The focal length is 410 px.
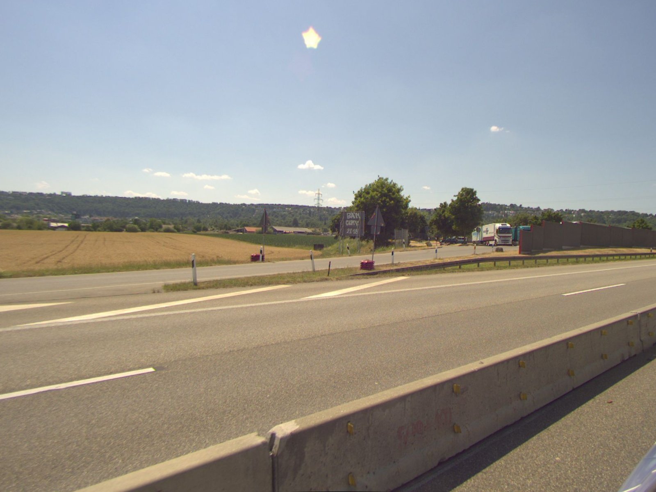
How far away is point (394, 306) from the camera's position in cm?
958

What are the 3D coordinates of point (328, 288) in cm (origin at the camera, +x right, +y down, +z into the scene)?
(3, 135, 1358)

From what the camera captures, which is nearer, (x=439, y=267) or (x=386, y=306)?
(x=386, y=306)

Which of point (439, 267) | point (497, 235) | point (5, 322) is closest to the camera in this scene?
point (5, 322)

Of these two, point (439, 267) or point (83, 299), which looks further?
point (439, 267)

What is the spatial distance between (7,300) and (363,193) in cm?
4687

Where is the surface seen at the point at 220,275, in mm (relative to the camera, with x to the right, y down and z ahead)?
(-4618, 1217, 17791)

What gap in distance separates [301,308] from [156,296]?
15.3 feet

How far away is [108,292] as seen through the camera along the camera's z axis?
12206 mm

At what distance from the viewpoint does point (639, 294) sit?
1201 cm

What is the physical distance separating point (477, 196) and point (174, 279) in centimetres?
5679

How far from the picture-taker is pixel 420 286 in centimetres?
1415

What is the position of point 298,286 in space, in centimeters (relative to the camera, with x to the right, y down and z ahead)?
(-101, 134, 1417)

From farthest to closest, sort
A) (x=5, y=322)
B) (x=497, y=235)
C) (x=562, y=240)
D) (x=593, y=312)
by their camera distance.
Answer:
1. (x=497, y=235)
2. (x=562, y=240)
3. (x=593, y=312)
4. (x=5, y=322)

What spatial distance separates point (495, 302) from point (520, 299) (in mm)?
999

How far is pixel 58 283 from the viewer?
47.6ft

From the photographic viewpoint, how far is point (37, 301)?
10602 mm

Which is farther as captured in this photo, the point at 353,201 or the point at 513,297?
the point at 353,201

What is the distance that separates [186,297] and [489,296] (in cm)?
861

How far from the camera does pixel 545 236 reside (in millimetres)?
45216

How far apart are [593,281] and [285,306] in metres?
13.8

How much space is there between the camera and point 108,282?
581 inches

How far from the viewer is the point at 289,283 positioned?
15174mm
